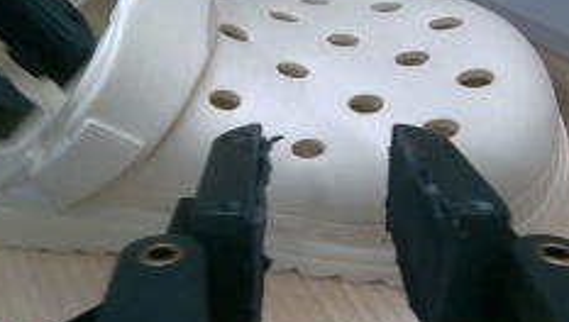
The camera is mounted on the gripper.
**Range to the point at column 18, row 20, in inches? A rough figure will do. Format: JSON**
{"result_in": 5}

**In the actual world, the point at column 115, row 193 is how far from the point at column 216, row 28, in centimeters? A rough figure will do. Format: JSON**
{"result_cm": 6}

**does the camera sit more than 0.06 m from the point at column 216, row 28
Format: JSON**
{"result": true}

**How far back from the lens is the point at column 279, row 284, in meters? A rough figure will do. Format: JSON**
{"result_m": 0.20}

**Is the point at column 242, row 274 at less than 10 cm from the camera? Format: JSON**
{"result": true}

